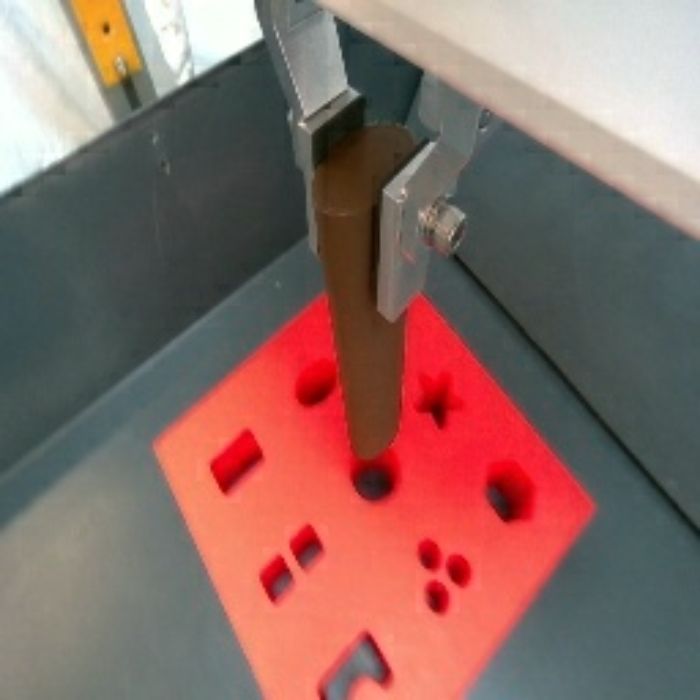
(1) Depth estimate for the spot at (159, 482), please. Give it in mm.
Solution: 358mm
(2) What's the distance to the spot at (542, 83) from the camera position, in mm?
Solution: 66mm
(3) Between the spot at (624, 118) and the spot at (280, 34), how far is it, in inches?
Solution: 3.2in
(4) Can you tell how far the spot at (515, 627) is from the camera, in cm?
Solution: 31.1cm
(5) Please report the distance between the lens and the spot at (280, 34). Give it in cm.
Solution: 10.8cm
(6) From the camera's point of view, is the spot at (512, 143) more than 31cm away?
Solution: Yes
